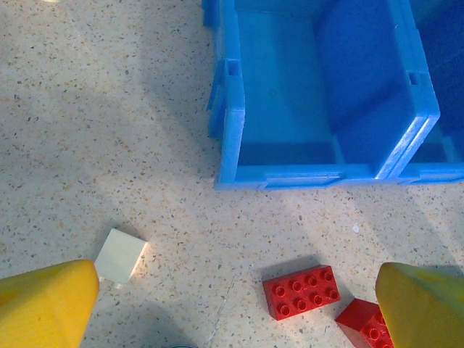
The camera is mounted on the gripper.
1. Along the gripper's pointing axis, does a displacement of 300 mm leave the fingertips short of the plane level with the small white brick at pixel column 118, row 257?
No.
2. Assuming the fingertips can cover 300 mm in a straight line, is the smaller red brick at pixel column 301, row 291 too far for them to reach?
No.
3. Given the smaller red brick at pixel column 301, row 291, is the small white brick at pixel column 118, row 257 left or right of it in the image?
Left.
